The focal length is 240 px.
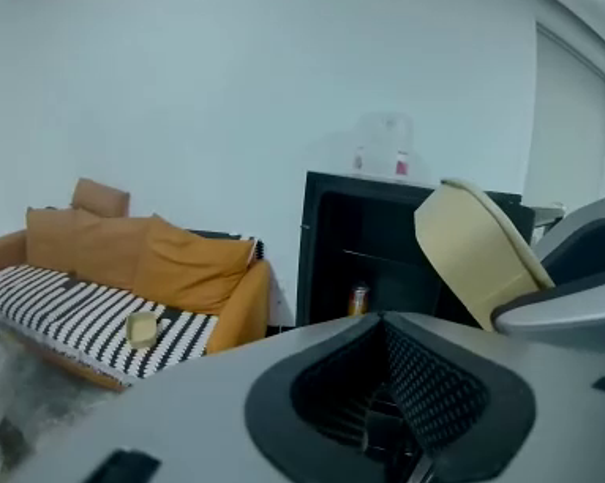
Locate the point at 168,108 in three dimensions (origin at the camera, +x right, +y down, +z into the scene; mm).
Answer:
(-746, -658, 1135)

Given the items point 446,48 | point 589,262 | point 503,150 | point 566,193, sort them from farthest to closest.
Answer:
point 566,193 > point 503,150 > point 446,48 > point 589,262

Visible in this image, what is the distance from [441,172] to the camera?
3.803 feet

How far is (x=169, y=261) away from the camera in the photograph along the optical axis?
1098 millimetres

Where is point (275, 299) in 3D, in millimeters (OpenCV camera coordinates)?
(-160, 334, 1433)

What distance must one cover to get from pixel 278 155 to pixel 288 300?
2.670 feet

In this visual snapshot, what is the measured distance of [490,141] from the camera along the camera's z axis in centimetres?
107.6

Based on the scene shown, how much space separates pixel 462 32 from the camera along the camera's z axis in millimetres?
872

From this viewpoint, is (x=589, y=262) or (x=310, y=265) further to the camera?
(x=310, y=265)

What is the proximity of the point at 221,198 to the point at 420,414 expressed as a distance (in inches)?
51.60

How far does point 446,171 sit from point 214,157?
4.206 ft

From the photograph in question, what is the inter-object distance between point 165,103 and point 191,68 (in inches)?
8.95

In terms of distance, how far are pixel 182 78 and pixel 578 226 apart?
1.536m

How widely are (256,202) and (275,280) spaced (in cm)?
44.2

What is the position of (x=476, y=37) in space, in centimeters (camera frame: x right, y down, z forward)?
(99.0, -126.3, 86.7)

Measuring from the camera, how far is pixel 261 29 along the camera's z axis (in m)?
0.982

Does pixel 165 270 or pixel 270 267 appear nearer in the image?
pixel 165 270

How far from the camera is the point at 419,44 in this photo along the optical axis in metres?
0.937

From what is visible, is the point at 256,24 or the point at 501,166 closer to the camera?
the point at 256,24

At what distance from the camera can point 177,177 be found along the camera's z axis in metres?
1.245

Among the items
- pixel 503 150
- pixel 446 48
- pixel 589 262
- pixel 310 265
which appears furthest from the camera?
pixel 503 150

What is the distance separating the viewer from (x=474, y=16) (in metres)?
0.818

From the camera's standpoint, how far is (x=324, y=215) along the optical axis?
1.588 feet
